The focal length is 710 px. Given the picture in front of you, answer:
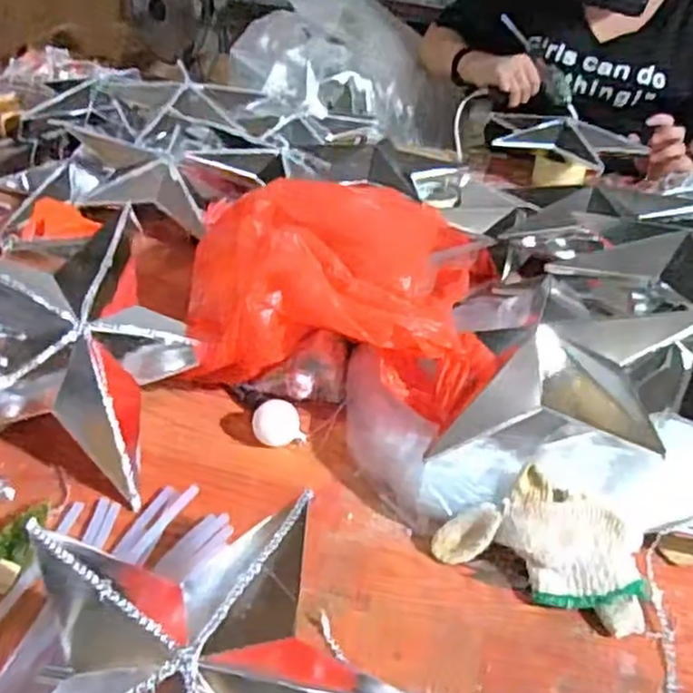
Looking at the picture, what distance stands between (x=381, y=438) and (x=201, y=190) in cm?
52.9

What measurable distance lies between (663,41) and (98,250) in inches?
43.09

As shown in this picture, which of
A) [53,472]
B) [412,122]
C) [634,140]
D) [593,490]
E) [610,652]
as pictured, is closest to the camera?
[610,652]

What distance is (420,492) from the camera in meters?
0.54

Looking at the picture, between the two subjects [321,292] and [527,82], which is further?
[527,82]

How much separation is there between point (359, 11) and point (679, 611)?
1.37 m

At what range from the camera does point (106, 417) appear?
54.6 centimetres

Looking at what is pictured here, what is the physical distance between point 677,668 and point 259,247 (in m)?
0.45

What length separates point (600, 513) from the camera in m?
0.50

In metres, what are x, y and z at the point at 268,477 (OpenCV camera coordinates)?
(-0.064, 0.108, 0.591)

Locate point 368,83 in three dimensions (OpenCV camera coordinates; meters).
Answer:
(0.044, -0.519, 1.413)

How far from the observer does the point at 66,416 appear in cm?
54.3

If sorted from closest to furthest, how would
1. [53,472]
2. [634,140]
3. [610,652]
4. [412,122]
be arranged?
[610,652] → [53,472] → [634,140] → [412,122]

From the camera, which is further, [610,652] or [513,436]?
[513,436]

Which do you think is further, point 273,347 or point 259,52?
point 259,52

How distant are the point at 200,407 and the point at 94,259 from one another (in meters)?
0.16

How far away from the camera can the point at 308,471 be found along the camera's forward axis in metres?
0.60

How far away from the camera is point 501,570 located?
0.53 metres

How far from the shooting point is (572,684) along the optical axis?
17.65 inches

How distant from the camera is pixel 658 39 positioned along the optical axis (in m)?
1.25

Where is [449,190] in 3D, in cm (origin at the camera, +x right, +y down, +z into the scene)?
(15.2, -23.1, 105.7)

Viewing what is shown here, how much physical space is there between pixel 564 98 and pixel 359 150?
48.5 centimetres

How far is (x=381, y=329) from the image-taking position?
56.6cm
